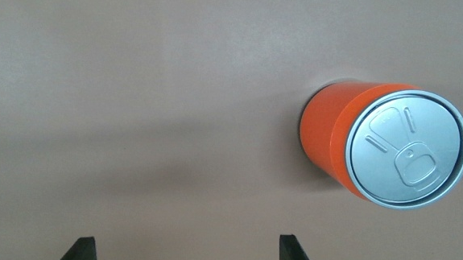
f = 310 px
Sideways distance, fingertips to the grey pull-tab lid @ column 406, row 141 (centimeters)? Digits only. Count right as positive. 27.6
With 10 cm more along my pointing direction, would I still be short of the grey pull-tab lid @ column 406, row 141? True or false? true
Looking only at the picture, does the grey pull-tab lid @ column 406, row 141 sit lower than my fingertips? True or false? false
